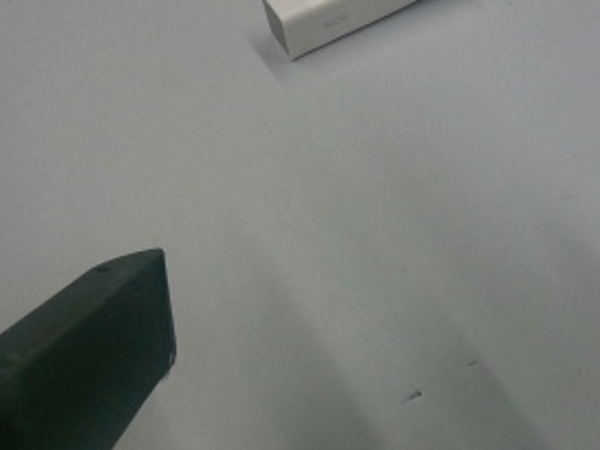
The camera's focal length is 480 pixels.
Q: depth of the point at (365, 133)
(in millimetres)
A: Approximately 169 millimetres.
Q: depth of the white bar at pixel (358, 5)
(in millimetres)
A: Approximately 181 millimetres.
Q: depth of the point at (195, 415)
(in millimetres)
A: Approximately 134 millimetres.
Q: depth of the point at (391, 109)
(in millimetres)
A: Approximately 173 millimetres.
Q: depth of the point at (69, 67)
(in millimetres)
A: Approximately 202 millimetres.
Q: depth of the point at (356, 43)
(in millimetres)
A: Approximately 190 millimetres.
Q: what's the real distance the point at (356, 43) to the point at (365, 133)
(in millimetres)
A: Estimated: 45 millimetres.
